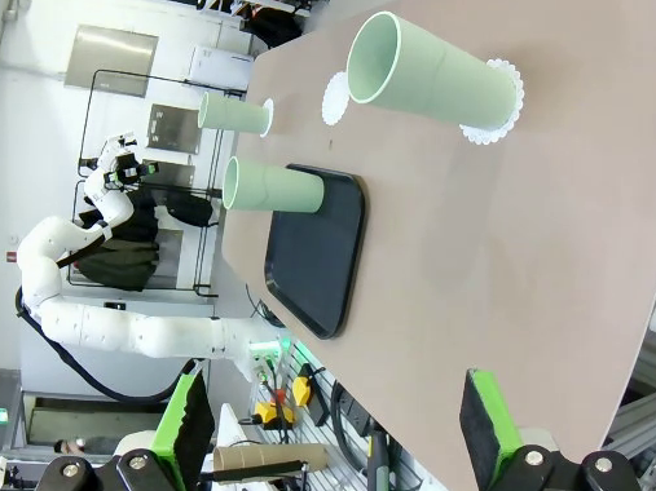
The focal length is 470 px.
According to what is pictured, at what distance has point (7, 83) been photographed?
3.49 meters

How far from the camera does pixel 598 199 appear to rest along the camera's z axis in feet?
1.16

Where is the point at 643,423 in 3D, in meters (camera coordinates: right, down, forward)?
(0.556, 0.311, 0.654)

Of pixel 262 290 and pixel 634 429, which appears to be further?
pixel 262 290

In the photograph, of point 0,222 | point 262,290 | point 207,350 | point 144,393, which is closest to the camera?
point 262,290

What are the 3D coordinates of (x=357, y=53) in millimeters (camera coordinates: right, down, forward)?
(29, -187, 431)

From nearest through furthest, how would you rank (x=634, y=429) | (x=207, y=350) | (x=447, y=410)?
(x=447, y=410)
(x=634, y=429)
(x=207, y=350)

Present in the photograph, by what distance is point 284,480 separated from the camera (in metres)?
1.11

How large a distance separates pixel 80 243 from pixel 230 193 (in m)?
0.69

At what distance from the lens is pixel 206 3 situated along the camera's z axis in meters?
3.13

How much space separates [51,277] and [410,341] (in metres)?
0.92

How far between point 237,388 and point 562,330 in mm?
3757

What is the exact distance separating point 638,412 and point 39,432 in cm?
590.9

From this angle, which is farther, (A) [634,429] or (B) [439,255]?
(A) [634,429]

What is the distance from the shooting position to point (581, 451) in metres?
0.34

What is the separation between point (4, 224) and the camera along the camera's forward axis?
3778mm

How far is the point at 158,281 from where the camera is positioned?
4530mm

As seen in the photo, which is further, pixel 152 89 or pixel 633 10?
pixel 152 89

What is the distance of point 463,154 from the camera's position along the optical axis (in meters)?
0.51

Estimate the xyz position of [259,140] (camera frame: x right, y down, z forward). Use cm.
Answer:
(-17.2, -26.5, 115.4)

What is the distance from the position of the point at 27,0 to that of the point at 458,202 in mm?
4710

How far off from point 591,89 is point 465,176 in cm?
17.9

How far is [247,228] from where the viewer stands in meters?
1.15
